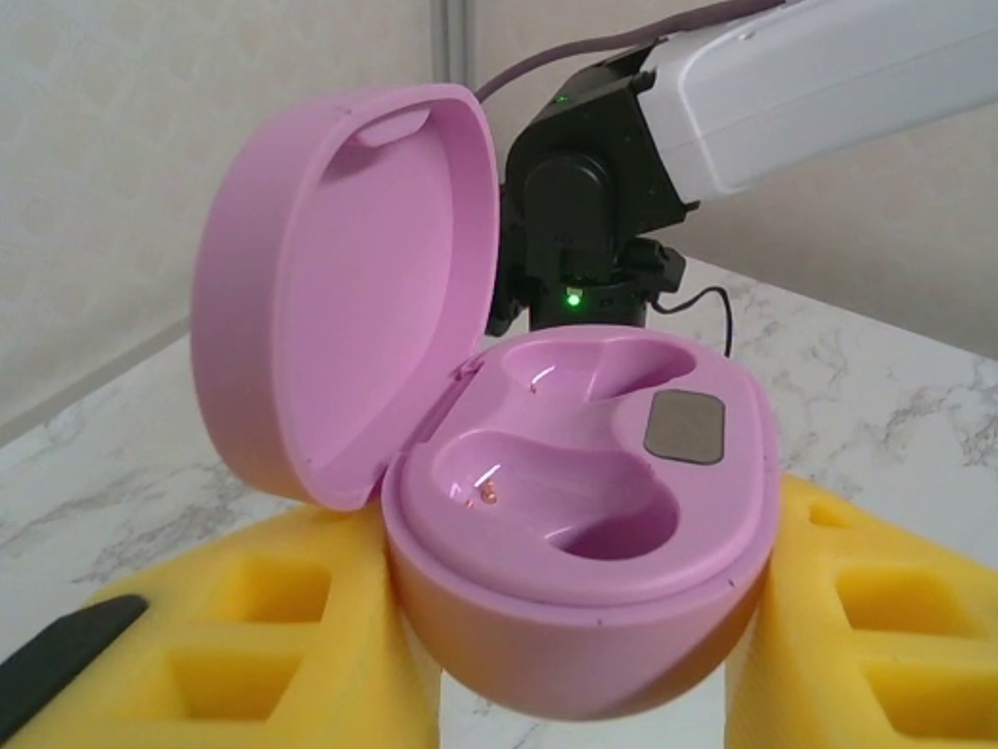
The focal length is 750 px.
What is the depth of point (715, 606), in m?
0.067
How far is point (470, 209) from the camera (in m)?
0.118
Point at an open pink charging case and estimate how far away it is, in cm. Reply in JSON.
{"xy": [579, 506], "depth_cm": 8.4}
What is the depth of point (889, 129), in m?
0.257
